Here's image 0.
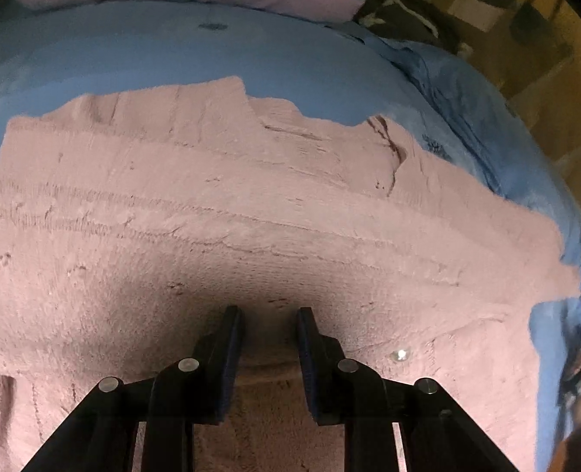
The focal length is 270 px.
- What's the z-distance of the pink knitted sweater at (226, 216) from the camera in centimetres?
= 14.6
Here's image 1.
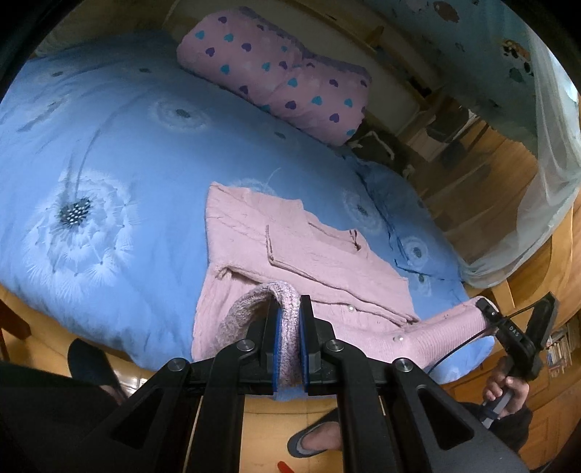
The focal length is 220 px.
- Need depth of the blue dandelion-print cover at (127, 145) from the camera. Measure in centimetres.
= 29.2
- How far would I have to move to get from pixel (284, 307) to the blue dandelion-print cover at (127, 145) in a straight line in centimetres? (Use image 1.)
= 39.5
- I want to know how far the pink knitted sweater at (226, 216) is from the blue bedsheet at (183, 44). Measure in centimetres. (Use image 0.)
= 27.2
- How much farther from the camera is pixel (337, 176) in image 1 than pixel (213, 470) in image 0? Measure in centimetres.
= 68.8
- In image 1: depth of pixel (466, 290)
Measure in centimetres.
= 73.6
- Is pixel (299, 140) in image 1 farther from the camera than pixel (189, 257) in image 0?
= Yep.
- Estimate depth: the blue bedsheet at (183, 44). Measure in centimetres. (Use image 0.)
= 25.4
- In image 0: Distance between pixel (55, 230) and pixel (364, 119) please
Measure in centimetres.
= 29.8
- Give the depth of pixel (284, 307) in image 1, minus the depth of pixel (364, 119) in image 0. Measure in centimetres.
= -16.5
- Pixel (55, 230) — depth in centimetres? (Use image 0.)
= 10.3
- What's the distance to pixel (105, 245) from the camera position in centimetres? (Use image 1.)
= 18.2
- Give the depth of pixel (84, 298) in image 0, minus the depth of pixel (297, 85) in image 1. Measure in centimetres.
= -62.4
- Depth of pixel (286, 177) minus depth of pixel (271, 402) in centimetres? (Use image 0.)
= 7.1
